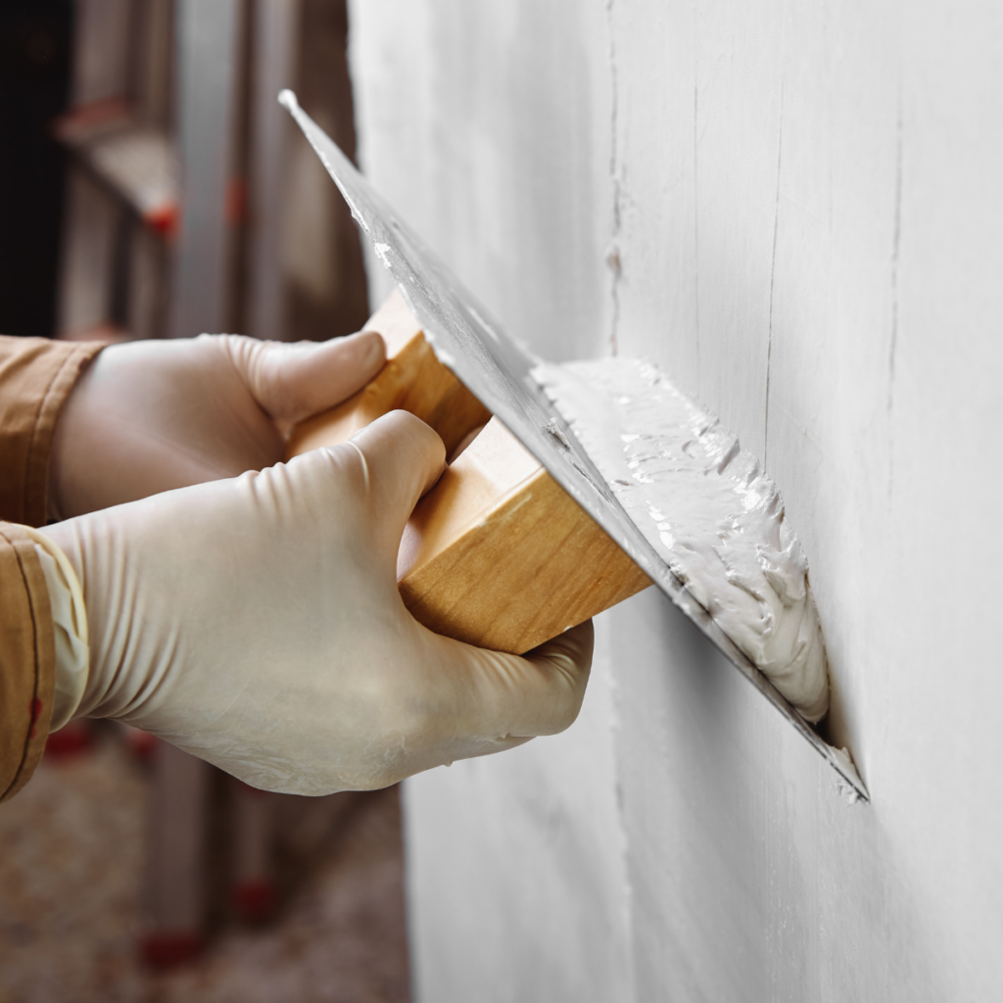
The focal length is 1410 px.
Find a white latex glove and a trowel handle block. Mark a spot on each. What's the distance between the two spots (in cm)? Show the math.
White latex glove: pixel (300, 624), depth ≈ 37.5 cm
Trowel handle block: pixel (481, 512), depth ≈ 36.1 cm
Offset across the image ≈ 5.7 cm
Depth offset = 37.5 - 36.1 = 1.4 cm
Total distance = √(offset across the image² + depth offset²) = √(5.7² + 1.4²) = 5.9 cm
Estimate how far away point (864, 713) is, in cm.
32.1
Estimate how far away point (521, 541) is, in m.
0.361
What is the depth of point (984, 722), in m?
0.275
